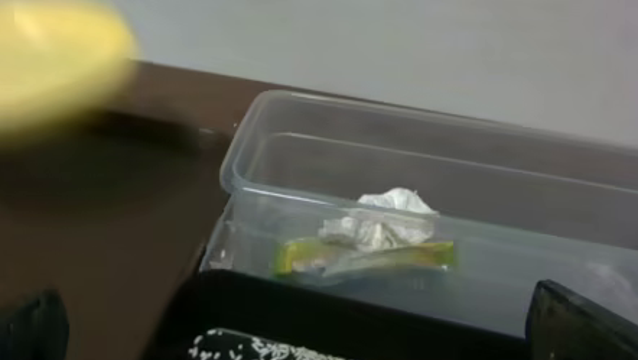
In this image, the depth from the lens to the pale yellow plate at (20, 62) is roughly thirteen inches.
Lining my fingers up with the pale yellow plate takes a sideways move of seven inches to the left.
